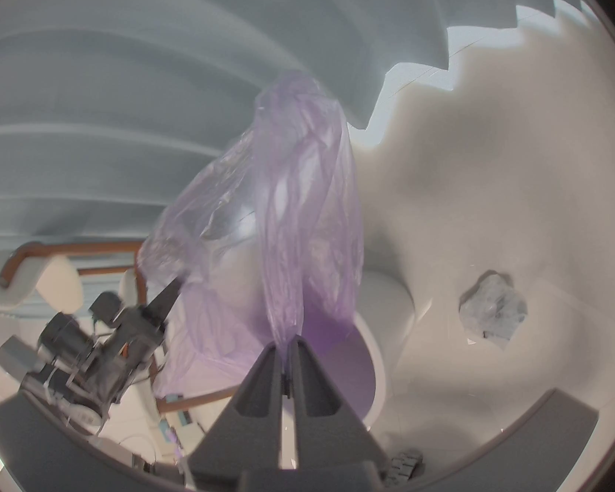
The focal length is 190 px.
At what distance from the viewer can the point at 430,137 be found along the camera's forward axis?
0.304m

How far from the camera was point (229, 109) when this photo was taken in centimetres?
28.0

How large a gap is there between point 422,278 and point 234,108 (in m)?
0.459

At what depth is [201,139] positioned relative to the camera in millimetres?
275

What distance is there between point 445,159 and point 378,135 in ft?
0.502

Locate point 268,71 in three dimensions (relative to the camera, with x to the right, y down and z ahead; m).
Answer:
(-0.058, -0.284, 0.241)

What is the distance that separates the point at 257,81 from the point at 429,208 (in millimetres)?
389

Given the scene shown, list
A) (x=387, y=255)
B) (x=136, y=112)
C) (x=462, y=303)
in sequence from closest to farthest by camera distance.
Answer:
(x=136, y=112) < (x=462, y=303) < (x=387, y=255)

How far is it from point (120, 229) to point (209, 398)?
525mm

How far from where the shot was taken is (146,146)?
287 millimetres

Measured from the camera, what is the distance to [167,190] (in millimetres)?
365

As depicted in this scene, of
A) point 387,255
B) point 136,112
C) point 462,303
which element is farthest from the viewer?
point 387,255

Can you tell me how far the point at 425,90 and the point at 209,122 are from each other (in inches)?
16.80

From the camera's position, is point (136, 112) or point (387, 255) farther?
point (387, 255)

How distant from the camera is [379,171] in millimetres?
381

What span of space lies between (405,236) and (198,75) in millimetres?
461

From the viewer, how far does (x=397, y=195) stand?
0.358m

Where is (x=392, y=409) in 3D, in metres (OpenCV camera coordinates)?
(0.182, 0.334, 0.309)

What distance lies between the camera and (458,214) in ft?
0.919

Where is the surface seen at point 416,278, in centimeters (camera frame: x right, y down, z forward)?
(20.4, 6.1, 33.3)

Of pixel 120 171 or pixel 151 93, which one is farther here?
pixel 120 171

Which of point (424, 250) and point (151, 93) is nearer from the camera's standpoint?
point (151, 93)

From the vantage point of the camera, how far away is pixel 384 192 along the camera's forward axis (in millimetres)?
376
